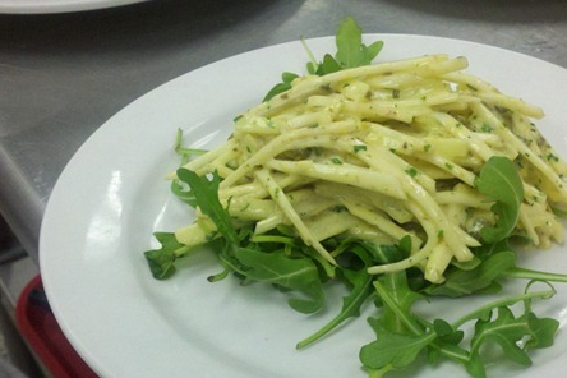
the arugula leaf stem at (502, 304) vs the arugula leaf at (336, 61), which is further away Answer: arugula leaf
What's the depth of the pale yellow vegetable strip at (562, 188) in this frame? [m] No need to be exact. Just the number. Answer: 0.48
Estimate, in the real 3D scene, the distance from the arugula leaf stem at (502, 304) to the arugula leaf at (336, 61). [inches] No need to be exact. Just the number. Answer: 6
